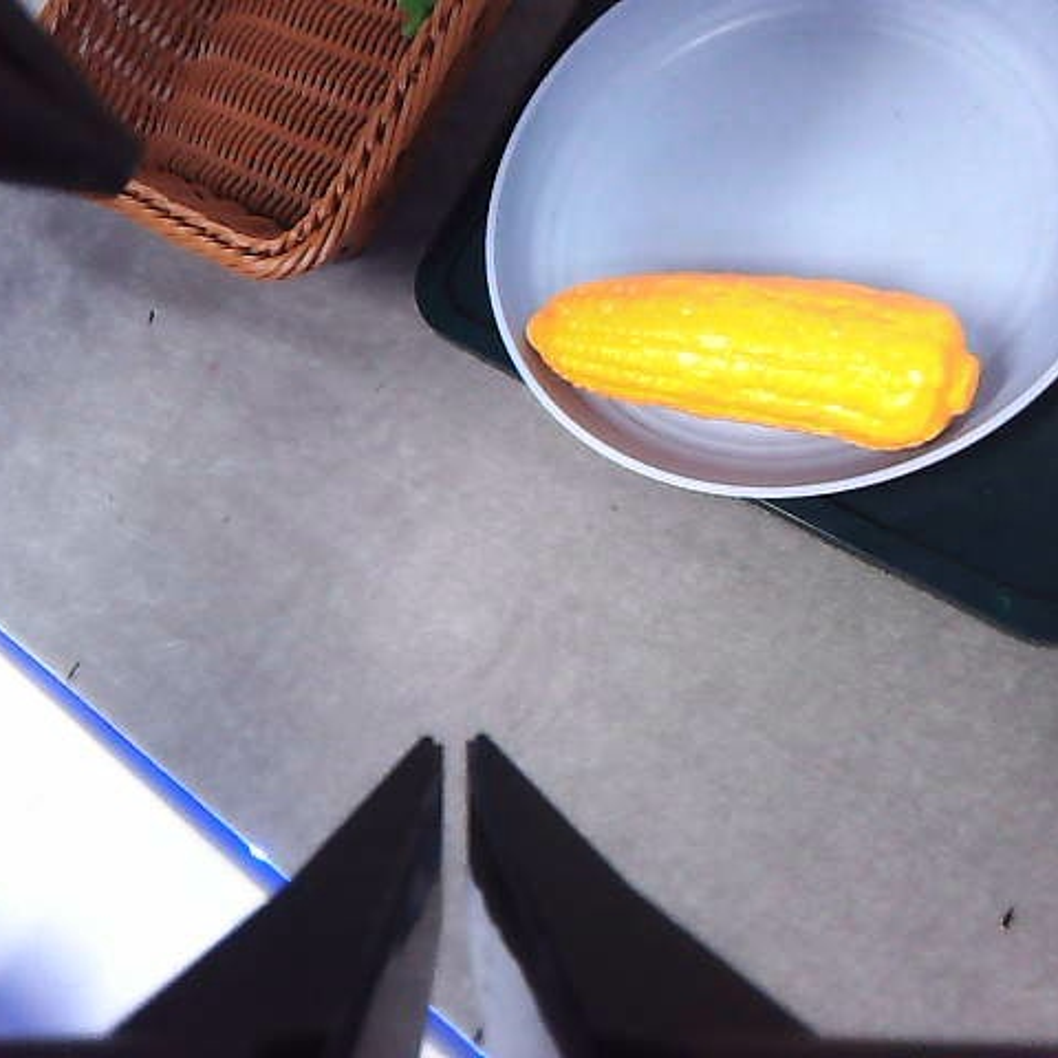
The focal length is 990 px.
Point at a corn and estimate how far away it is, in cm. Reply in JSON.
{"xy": [752, 360], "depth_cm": 29.1}
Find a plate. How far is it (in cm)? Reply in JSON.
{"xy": [785, 133], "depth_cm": 34.9}
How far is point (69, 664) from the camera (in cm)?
41.8
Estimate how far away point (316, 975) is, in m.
0.07
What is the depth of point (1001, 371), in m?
0.29
